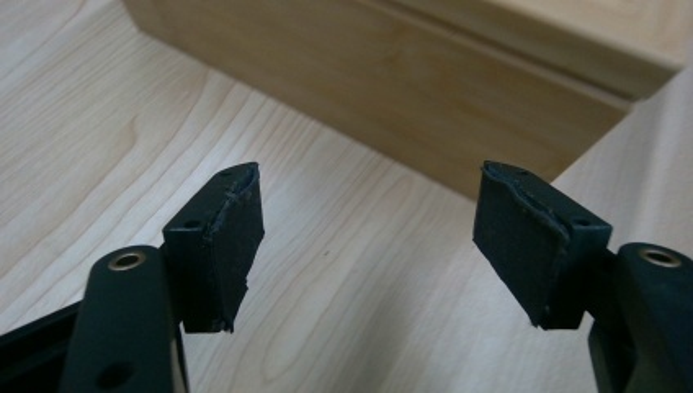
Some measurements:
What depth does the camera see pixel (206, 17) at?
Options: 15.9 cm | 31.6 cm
15.9 cm
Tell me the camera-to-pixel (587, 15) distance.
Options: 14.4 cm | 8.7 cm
8.7 cm
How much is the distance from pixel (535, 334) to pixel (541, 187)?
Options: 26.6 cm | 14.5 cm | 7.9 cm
7.9 cm
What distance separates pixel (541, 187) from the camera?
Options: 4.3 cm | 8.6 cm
8.6 cm
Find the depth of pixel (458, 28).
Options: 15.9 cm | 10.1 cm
10.1 cm
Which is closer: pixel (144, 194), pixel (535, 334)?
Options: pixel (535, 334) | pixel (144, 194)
pixel (535, 334)
